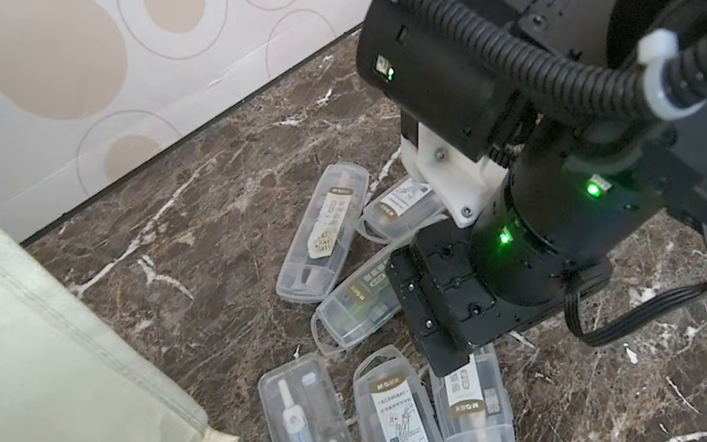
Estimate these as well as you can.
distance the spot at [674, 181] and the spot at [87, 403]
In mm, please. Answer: Roughly 229 millimetres.
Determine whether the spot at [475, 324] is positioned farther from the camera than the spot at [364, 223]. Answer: No.
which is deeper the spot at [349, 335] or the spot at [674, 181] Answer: The spot at [349, 335].
